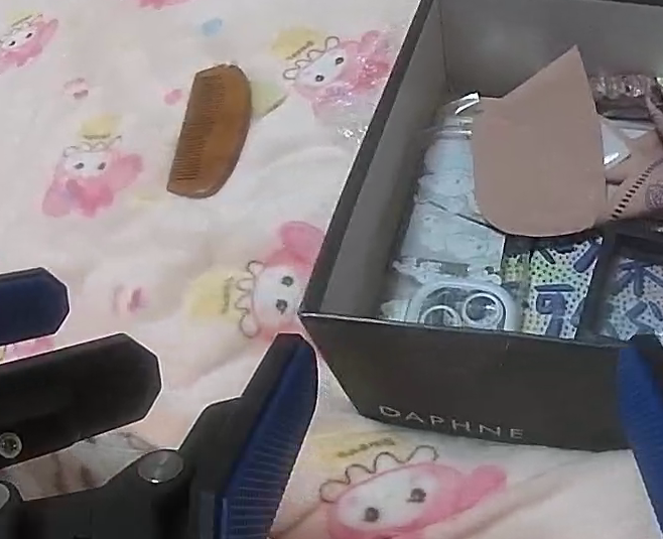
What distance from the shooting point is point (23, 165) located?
45.8 cm

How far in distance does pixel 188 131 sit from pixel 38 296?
300mm

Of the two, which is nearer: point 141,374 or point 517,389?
point 141,374

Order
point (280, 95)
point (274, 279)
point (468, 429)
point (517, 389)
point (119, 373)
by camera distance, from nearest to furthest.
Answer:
1. point (119, 373)
2. point (517, 389)
3. point (468, 429)
4. point (274, 279)
5. point (280, 95)

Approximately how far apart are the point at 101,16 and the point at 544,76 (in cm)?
41.8

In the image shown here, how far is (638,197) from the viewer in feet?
0.915

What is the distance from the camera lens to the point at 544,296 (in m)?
0.289

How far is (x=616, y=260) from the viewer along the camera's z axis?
0.283 meters

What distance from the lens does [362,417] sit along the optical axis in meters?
0.312

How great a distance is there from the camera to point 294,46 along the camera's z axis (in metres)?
0.465

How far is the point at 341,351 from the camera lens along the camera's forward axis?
0.250 metres

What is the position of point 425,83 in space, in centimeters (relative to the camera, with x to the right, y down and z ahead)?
(5.3, -10.8, 34.8)

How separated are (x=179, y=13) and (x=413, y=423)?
0.403 meters

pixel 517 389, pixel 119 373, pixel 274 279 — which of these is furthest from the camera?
pixel 274 279

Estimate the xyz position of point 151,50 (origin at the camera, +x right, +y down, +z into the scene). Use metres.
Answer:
(-0.160, -0.179, 0.495)

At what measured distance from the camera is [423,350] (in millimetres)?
227

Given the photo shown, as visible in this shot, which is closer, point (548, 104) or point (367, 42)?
point (548, 104)

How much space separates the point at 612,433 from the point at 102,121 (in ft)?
1.381

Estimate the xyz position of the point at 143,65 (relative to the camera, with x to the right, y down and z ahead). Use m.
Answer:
(-0.164, -0.163, 0.490)

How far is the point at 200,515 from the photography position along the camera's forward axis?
0.262 feet

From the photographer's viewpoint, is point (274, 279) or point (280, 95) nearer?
point (274, 279)

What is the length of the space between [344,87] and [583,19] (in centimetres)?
17.8
